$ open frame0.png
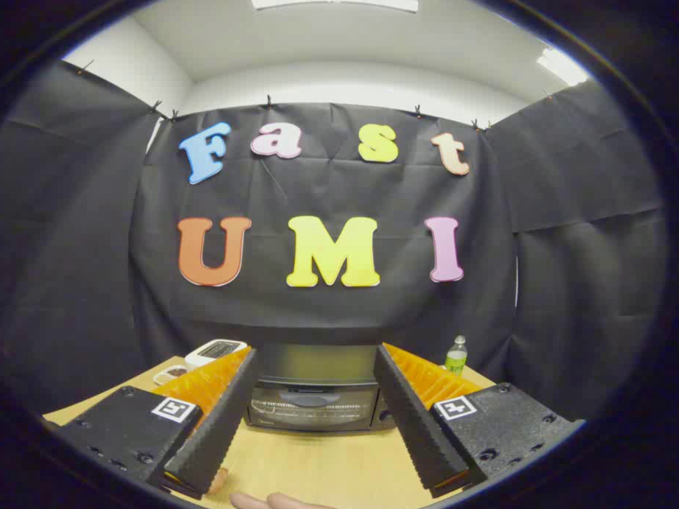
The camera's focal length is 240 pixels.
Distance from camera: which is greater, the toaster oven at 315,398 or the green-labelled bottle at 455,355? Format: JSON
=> {"answer": "green-labelled bottle"}
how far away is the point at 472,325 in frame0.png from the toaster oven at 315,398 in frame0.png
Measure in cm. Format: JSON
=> {"answer_cm": 81.1}
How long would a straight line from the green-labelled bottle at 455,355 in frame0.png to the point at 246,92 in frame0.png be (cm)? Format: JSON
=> {"answer_cm": 178.5}
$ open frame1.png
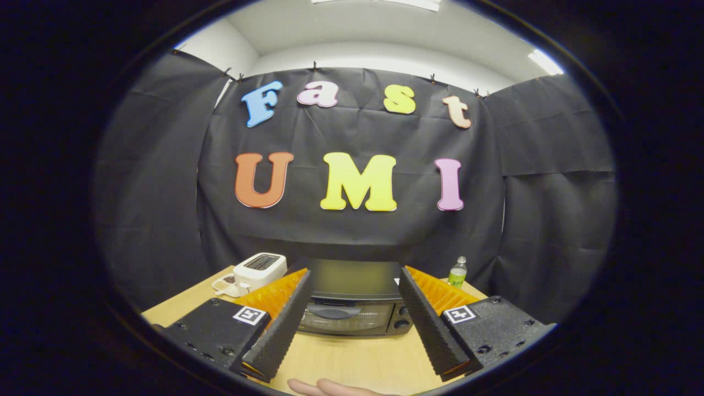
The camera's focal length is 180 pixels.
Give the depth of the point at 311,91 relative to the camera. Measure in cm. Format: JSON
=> {"answer_cm": 81.0}
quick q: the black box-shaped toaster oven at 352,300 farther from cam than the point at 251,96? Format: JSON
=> {"answer": false}
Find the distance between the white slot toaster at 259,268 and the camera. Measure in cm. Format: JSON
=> {"answer_cm": 42.7}
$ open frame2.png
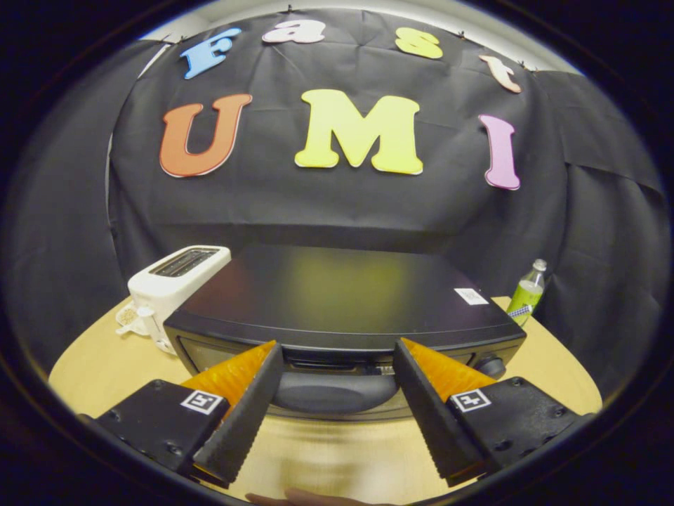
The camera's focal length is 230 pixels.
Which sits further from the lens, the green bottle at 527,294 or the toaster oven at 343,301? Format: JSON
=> {"answer": "green bottle"}
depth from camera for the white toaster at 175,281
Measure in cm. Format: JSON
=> {"answer_cm": 25.2}
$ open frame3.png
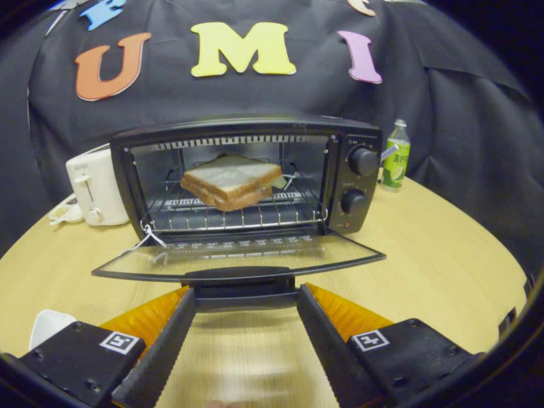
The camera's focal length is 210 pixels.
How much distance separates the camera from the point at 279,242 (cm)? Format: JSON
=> {"answer_cm": 29.1}
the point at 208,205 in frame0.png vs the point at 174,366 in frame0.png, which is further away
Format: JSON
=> {"answer": "point at 208,205 in frame0.png"}
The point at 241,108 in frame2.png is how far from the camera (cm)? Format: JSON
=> {"answer_cm": 45.8}
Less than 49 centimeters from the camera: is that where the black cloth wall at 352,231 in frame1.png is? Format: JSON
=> {"answer": false}
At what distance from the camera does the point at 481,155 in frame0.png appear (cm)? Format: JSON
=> {"answer_cm": 102.6}
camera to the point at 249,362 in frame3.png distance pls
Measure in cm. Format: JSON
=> {"answer_cm": 12.5}
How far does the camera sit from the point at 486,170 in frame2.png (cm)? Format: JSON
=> {"answer_cm": 51.2}
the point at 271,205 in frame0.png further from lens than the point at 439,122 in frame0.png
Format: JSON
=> {"answer": false}
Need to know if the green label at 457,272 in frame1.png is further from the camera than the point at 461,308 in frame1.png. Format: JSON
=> {"answer": true}
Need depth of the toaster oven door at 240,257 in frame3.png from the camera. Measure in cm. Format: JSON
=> {"answer_cm": 26.2}
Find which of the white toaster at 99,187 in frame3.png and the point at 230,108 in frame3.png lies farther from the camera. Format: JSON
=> {"answer": "point at 230,108 in frame3.png"}
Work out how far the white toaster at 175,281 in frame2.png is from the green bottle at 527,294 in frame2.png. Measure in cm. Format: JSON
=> {"answer_cm": 57.6}
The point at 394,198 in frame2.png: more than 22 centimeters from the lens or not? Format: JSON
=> {"answer": true}
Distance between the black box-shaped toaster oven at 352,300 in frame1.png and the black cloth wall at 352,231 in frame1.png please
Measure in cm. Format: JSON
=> {"answer_cm": 45.4}
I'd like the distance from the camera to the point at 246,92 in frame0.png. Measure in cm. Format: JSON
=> {"answer_cm": 104.6}
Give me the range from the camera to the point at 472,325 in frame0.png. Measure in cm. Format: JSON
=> {"answer_cm": 85.1}
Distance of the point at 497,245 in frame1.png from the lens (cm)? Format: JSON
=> {"answer_cm": 78.9}
